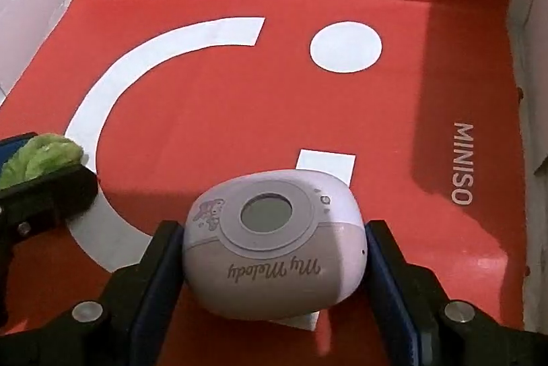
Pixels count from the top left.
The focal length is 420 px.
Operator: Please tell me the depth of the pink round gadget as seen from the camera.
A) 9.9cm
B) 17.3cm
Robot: A)
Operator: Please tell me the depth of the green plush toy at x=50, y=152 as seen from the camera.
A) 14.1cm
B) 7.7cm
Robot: A)
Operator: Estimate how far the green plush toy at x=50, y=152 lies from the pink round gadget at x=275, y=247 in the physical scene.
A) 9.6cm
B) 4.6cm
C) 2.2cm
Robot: A)
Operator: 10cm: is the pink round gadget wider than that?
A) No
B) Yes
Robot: A)
